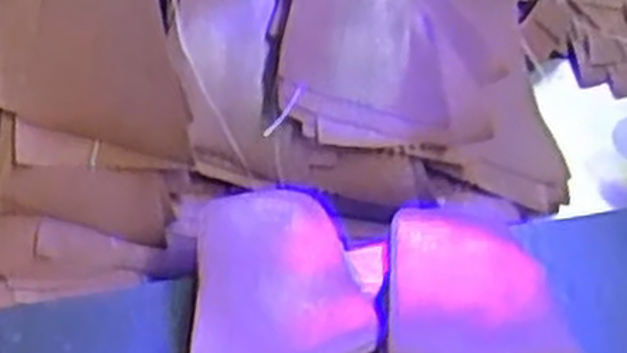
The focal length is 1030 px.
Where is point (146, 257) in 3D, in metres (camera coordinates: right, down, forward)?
(-0.063, 0.031, 0.387)

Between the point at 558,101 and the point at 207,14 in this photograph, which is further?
the point at 558,101

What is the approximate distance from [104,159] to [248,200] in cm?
6.3

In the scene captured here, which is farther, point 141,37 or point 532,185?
point 532,185

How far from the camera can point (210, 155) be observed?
0.39 m

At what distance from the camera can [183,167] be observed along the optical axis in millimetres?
383

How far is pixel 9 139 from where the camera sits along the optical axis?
387mm

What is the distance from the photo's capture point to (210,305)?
32.8 centimetres

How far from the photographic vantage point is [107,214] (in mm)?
386

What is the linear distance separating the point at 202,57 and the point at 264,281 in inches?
3.76

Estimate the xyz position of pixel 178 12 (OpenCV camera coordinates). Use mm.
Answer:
(-50, -61, 379)

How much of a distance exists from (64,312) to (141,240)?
0.156ft

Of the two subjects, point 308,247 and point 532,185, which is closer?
point 308,247

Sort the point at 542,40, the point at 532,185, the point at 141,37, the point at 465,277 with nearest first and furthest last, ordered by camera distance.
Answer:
the point at 465,277 → the point at 141,37 → the point at 532,185 → the point at 542,40

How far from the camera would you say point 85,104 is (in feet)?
1.25

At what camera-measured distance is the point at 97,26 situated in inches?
14.97

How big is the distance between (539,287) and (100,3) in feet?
0.61

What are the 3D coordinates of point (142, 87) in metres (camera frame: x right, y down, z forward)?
(-0.063, -0.033, 0.380)

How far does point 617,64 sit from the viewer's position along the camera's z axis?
0.49 m

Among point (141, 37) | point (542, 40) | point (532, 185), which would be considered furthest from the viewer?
point (542, 40)

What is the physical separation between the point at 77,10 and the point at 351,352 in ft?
0.54

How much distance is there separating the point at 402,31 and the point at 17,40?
145 mm

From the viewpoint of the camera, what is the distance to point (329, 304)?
0.33 meters
